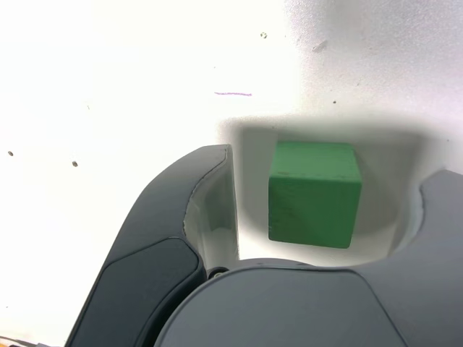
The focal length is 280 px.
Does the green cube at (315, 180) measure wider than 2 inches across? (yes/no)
no
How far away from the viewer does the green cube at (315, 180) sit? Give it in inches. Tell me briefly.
Close to 4.9 inches.
